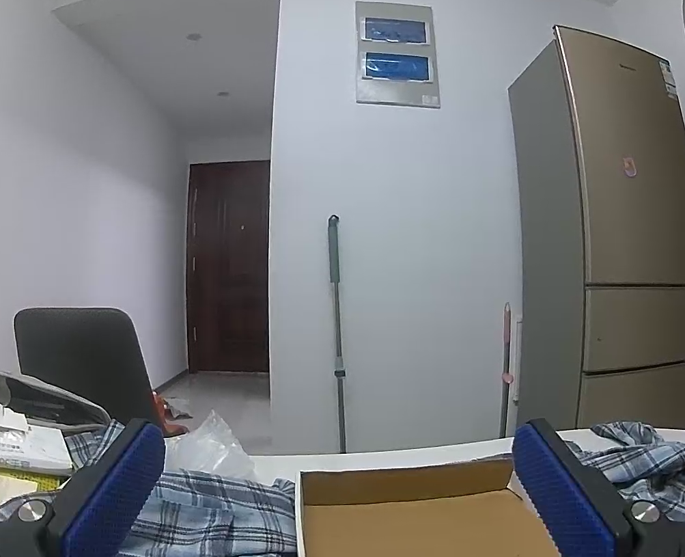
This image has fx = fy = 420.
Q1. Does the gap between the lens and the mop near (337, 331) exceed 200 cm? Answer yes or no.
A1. No.

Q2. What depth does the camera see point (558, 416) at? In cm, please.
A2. Around 117 cm.

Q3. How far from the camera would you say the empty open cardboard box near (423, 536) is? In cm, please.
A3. Around 32 cm.

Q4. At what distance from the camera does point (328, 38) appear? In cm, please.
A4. Around 152 cm.

